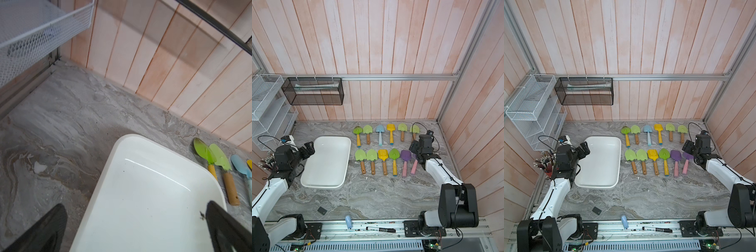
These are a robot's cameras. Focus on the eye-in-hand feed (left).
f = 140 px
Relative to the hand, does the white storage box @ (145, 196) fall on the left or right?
right
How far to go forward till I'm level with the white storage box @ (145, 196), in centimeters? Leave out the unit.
13.5
